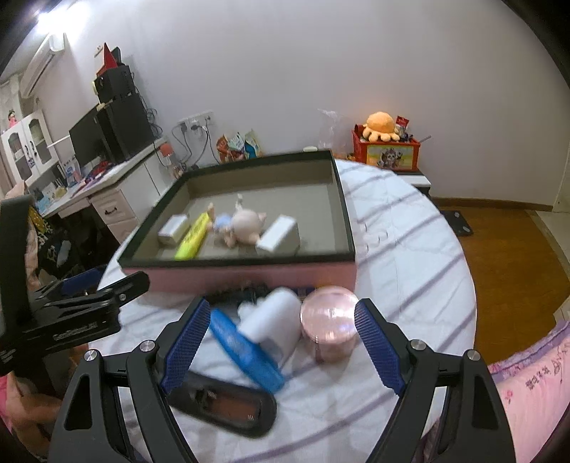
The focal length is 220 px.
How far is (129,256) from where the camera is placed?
0.250 m

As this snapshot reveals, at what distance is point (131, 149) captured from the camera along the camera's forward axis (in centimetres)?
93.2

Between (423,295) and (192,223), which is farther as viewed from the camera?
(192,223)

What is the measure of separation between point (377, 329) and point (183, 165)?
1510 millimetres

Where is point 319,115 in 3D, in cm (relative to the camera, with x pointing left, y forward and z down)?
(-20.8, 102.8, -69.2)

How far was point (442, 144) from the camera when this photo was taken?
998mm

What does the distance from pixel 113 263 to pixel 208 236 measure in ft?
0.678

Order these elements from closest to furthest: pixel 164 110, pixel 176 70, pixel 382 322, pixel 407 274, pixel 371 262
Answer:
pixel 382 322 < pixel 407 274 < pixel 371 262 < pixel 176 70 < pixel 164 110

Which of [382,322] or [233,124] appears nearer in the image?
[382,322]

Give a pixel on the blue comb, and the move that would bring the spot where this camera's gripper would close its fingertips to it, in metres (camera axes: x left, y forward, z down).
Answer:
[246, 353], offset (0.031, 0.042, 0.057)

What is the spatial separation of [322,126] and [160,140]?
0.985 meters

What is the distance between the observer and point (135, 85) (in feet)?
2.945

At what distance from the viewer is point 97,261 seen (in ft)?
4.468

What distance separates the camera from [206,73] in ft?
2.950

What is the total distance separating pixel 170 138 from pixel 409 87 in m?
1.479

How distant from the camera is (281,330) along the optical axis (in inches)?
6.30

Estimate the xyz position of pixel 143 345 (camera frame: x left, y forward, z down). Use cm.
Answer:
(5.4, 6.7, 4.0)

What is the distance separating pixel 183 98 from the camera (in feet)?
3.298
